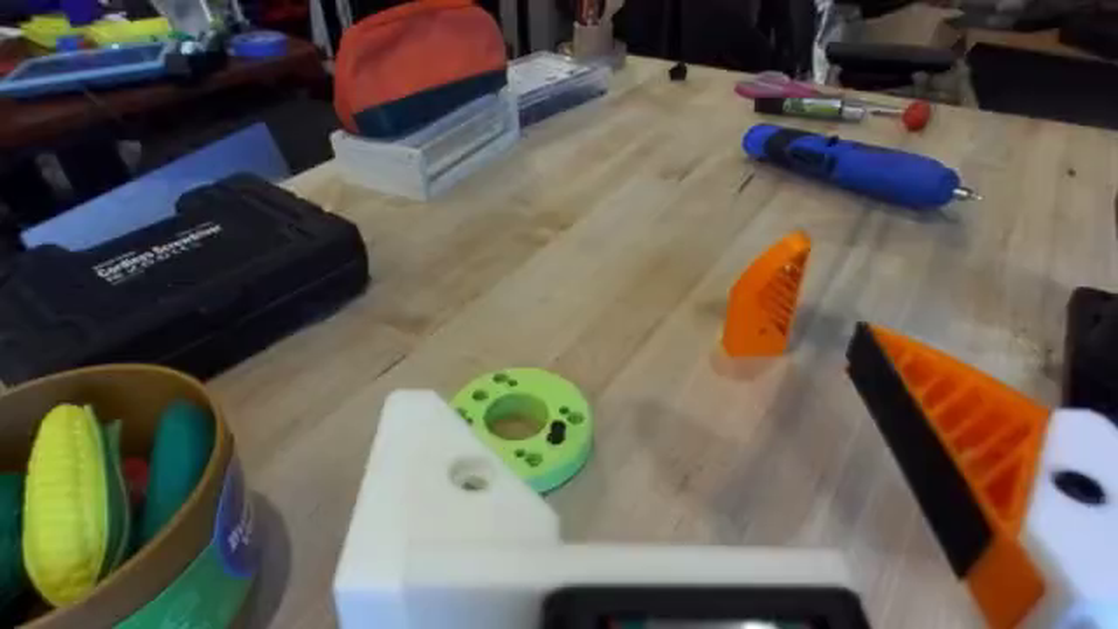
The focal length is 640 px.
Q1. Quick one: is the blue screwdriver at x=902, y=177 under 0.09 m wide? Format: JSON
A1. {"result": true}

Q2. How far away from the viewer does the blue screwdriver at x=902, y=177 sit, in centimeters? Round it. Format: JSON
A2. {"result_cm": 57}

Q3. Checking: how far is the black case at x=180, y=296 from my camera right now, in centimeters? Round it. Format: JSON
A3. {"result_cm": 41}

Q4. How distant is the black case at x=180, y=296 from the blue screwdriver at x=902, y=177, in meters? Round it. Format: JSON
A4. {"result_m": 0.59}

